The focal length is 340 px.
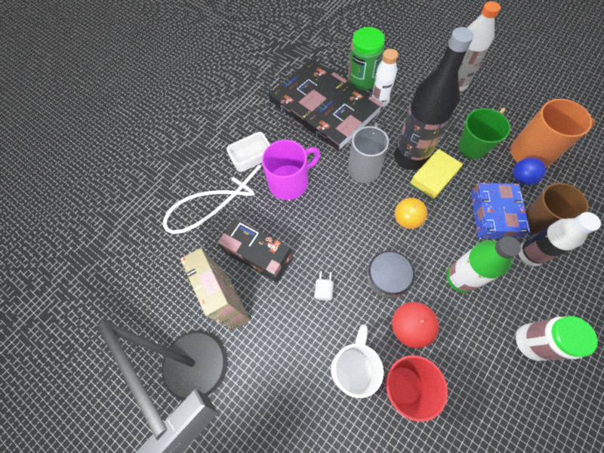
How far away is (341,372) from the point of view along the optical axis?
59.8 centimetres

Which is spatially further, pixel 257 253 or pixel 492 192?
pixel 492 192

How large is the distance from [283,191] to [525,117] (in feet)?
1.950

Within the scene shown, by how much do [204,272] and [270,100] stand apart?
1.676 feet

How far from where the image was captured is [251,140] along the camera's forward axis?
78.7cm

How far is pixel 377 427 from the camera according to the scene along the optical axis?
56.7cm

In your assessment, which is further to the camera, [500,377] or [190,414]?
[500,377]

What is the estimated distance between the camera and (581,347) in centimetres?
49.6

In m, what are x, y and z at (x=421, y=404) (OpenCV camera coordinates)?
(0.192, 0.285, 0.550)

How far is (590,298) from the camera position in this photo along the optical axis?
632 mm

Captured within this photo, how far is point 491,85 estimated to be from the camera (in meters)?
0.839

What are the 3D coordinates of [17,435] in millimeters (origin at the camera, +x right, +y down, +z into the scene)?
(-486, 357, 586)

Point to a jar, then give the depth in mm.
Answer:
[557,339], 504 mm

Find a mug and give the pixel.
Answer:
(368, 145)

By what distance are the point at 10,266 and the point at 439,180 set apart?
2.965 feet

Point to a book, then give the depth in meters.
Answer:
(325, 103), 0.805 meters

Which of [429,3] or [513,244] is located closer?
[513,244]

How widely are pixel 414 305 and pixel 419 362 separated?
0.091m

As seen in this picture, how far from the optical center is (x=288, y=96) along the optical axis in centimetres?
81.9

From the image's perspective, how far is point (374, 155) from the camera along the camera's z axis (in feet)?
2.151

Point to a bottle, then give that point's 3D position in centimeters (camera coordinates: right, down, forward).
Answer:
(478, 43), at (36.8, -38.2, 71.6)
